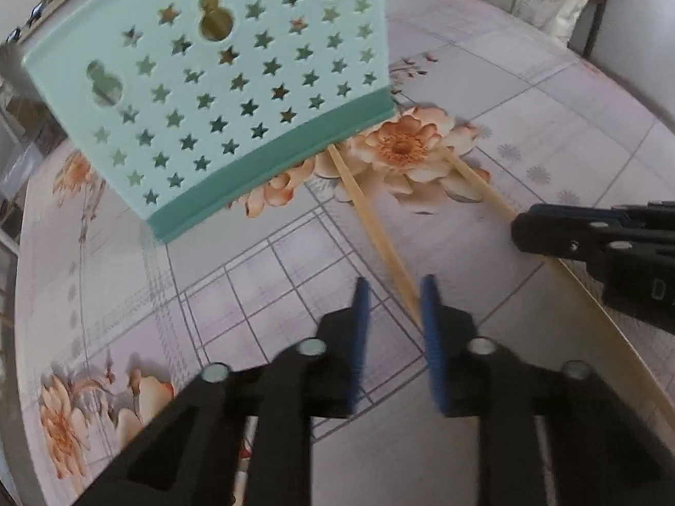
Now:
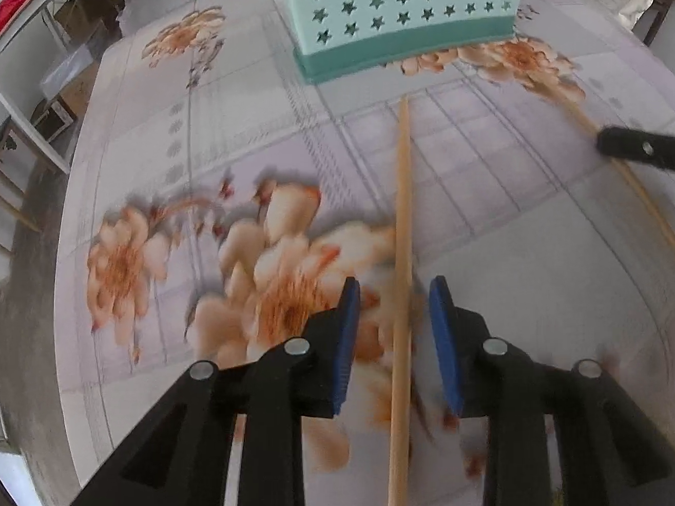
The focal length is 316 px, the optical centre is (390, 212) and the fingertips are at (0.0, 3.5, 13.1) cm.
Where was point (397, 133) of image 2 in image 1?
[232, 311]
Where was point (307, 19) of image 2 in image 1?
[125, 186]
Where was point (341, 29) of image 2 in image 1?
[164, 184]
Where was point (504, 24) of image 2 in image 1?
[376, 101]
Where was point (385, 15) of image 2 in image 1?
[206, 153]
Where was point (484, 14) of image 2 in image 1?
[340, 101]
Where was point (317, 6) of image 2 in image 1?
[127, 171]
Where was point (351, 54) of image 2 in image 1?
[190, 204]
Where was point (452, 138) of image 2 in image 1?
[289, 312]
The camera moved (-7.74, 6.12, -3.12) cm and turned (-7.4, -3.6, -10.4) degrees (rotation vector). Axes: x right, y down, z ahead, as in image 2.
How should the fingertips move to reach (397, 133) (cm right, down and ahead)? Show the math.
In image 1: (232, 311)
Lens distortion: too large to triangulate
Depth by eye: about 17.5 cm
Right of the camera = (x - centre x) * depth / focal length = (397 - 390) * 17.5 / 316 = 0.4 cm
Down from the camera = (y - centre y) * depth / focal length = (133 - 212) * 17.5 / 316 = -4.4 cm
Offset = (right, down, depth) - fingertips = (0.4, -4.4, 17.5) - (0.0, 3.5, 13.1) = (0.4, -7.9, 4.4) cm
Between the fingers? no
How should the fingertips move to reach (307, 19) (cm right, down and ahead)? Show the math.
In image 1: (125, 186)
Lens distortion: too large to triangulate
Depth by eye: about 15.9 cm
Right of the camera: about -5.0 cm
Down from the camera: about -11.5 cm
Offset = (right, down, depth) - fingertips = (-5.0, -11.5, 15.9) - (0.0, 3.5, 13.1) = (-5.0, -15.0, 2.8) cm
Between the fingers? no
